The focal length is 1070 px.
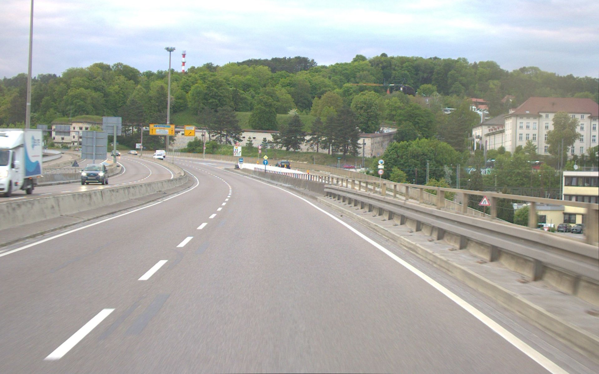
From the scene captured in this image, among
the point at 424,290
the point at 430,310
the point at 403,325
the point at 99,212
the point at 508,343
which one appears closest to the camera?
the point at 508,343

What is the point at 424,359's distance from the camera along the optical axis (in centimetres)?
864

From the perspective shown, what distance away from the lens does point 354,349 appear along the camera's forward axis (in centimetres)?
909

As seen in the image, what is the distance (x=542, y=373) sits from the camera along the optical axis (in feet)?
26.3

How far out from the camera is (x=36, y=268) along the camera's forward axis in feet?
52.7

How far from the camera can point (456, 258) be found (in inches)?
636

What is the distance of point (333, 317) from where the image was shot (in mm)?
10932

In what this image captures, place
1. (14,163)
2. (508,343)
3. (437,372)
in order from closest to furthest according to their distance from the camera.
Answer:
1. (437,372)
2. (508,343)
3. (14,163)

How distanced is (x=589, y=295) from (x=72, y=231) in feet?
53.7

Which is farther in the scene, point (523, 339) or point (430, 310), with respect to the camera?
point (430, 310)

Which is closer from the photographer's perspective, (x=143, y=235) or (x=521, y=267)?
(x=521, y=267)

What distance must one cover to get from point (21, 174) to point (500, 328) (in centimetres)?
3910

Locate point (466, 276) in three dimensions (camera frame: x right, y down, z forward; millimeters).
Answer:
(2320, 1279, 14680)

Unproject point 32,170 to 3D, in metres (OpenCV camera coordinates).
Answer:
(-12.03, -0.59, 48.62)

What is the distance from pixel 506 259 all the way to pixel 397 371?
716 cm

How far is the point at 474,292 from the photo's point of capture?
13373 mm

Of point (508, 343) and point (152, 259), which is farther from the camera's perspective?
point (152, 259)

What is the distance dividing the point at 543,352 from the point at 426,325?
1.79 metres

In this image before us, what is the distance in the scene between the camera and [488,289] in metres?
13.0

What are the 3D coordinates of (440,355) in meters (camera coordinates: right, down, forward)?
(1.19, 1.42, 8.85)

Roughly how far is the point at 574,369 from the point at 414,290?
5319mm

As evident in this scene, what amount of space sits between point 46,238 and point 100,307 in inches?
450

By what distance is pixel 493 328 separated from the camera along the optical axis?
10328 mm
